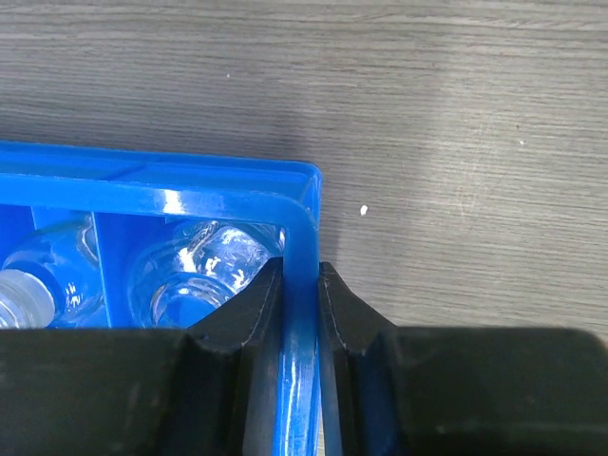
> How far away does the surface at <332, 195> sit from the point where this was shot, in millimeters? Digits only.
195
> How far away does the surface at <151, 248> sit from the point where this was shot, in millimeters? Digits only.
167
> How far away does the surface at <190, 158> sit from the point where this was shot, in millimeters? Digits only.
186
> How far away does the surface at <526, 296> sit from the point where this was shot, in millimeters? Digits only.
202
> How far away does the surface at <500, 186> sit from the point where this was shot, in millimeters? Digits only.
184
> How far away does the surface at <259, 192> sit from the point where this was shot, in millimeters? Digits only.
117
